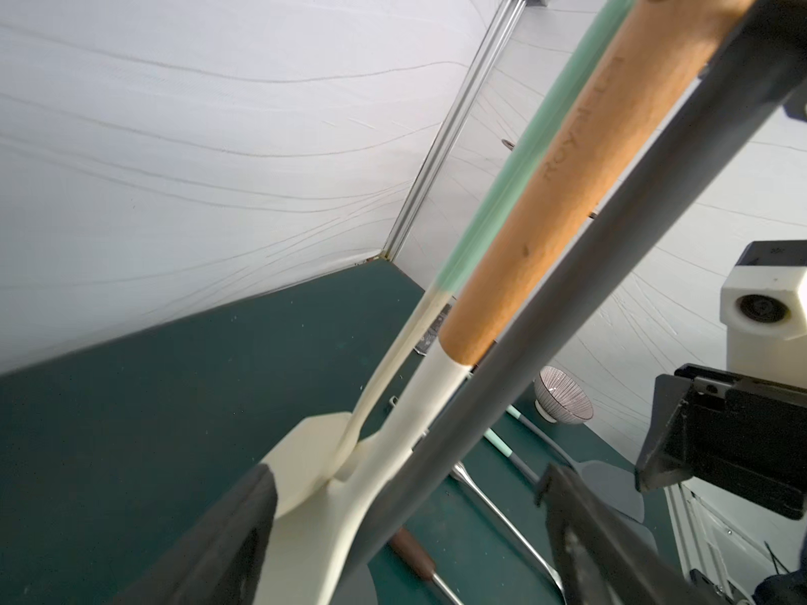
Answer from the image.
[request] How far ahead of the fingertips, in the direction they point, is the orange handle at [561, 182]?
[reply] Approx. 28 millimetres.
[request] Which way to the orange handle at [561, 182] from the tool tip, left or right?
[reply] Right.
[request] How far above or below the gripper's pointing line is the orange handle at [561, 182] in the wrist camera image?
[reply] Up 72 millimetres.
